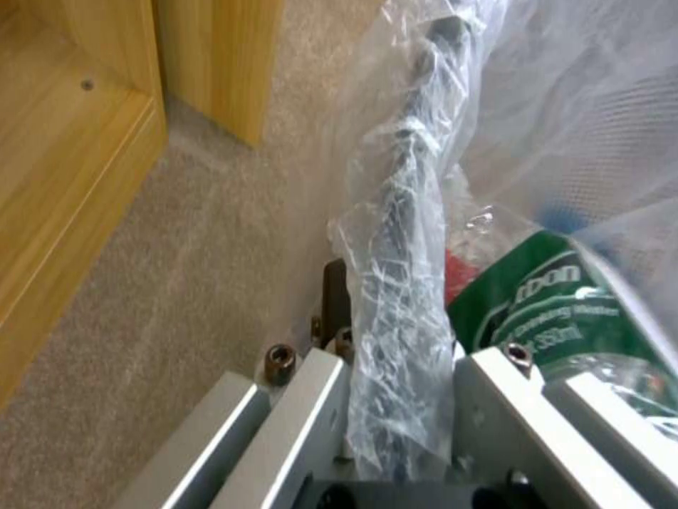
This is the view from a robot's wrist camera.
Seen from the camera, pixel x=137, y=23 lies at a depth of 38.9 centimeters.
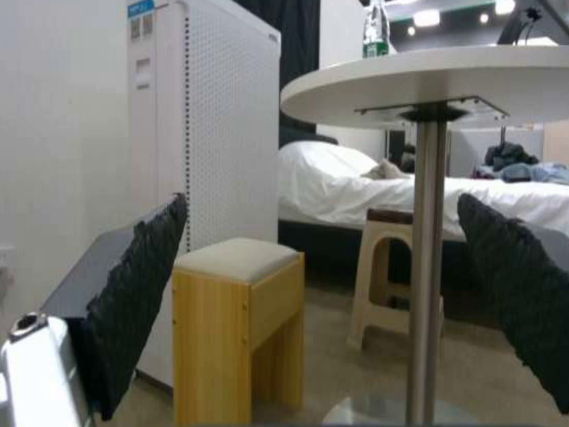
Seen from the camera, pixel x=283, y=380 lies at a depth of 113.8 centimeters.
